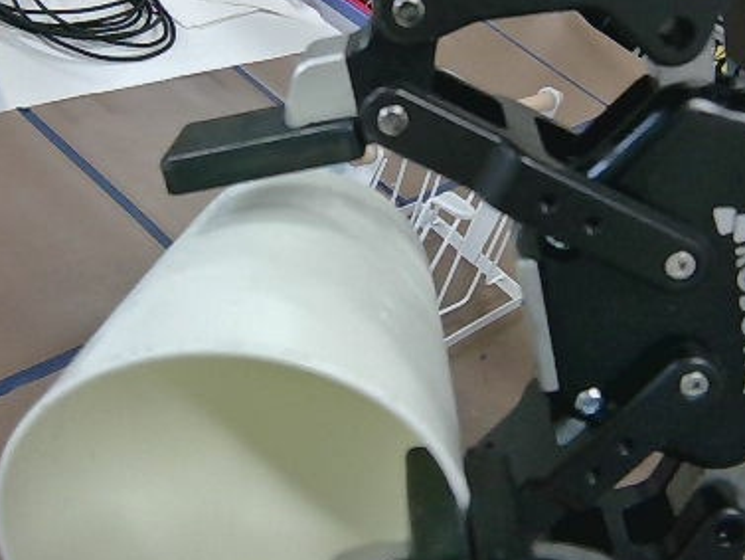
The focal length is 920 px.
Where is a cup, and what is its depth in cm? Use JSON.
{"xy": [222, 440], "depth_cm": 19.3}
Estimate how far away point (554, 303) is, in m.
0.175
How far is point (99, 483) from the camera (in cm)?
17.9
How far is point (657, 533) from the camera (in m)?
0.203
